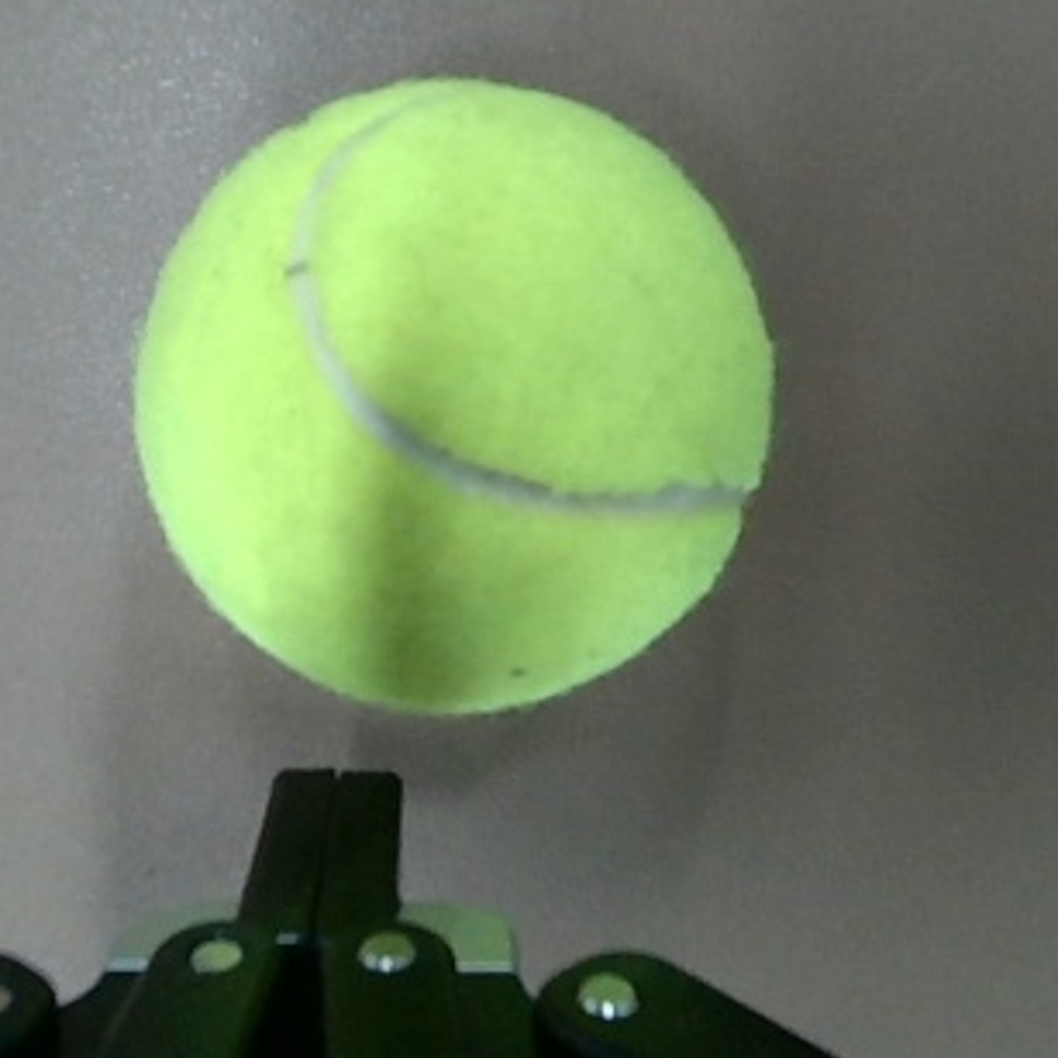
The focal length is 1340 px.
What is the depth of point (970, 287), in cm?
16.5
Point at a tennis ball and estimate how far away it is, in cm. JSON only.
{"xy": [456, 398], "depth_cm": 11.5}
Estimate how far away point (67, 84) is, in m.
0.170
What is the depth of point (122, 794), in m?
0.180
